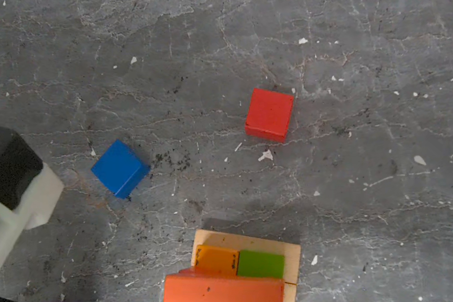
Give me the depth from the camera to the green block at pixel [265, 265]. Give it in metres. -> Approximately 0.206 metres.
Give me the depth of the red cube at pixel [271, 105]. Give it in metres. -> Approximately 0.234 metres.
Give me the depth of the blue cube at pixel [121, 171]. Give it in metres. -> Approximately 0.239 metres.
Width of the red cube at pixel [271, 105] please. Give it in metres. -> Approximately 0.030 metres.
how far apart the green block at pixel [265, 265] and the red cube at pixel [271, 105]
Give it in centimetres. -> Approximately 10.7 centimetres.
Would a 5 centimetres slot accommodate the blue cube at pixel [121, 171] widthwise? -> Yes.
